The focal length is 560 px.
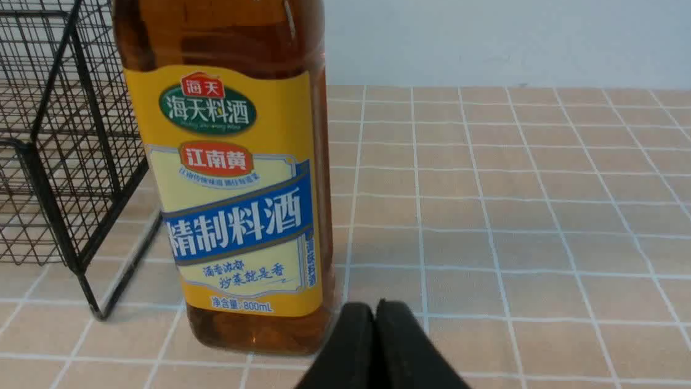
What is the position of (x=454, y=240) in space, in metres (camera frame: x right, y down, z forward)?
(0.075, 0.032, 0.387)

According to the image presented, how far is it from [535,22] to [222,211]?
42.5 cm

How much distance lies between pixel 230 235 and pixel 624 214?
0.992 feet

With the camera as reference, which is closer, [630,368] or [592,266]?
[630,368]

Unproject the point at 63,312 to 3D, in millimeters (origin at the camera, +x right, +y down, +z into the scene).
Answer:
(-168, 70, 333)

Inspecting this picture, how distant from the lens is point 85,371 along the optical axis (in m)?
0.30

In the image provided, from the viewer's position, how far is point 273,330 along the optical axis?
0.29 meters

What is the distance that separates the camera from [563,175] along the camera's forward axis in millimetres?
453

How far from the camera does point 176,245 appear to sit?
0.26 metres

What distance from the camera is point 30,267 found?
1.185ft

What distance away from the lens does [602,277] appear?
360 mm

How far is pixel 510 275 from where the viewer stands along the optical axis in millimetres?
361

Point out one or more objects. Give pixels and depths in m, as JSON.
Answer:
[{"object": "bottle", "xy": [228, 171], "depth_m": 0.232}]

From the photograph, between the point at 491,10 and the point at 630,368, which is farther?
the point at 491,10

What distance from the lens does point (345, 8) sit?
1.794 feet

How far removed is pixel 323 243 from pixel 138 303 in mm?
137

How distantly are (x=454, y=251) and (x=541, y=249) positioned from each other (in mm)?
59

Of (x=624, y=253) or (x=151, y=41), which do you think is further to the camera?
(x=624, y=253)
